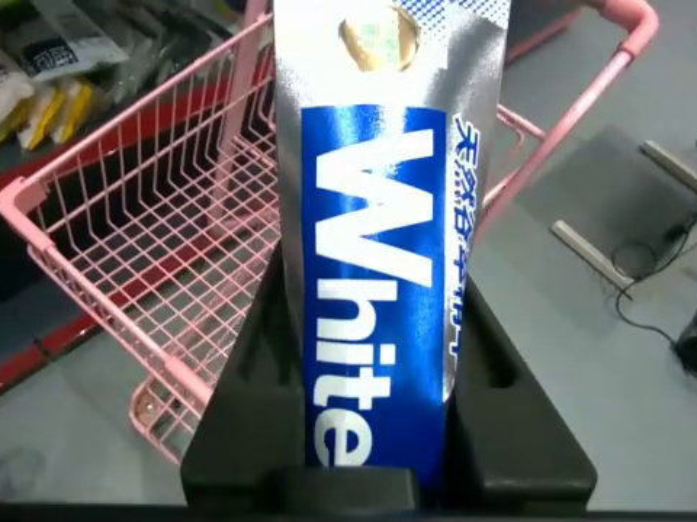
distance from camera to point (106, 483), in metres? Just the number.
0.94
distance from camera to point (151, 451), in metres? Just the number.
0.98
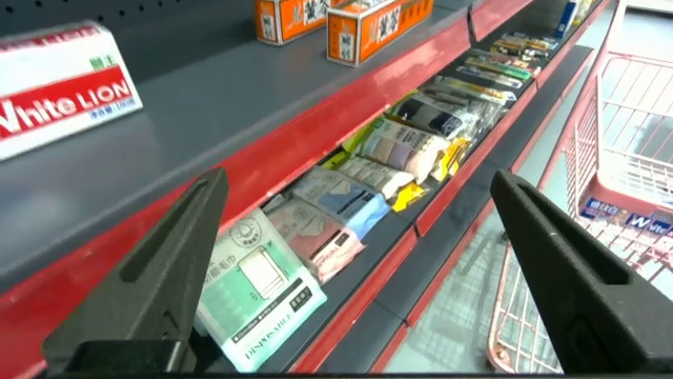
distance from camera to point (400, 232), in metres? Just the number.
0.72
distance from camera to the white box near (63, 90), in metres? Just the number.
0.22
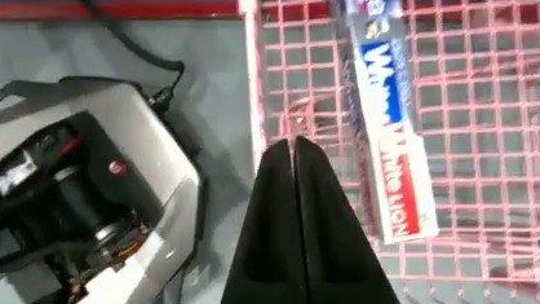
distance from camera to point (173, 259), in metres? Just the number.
0.80
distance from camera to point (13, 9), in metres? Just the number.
1.02
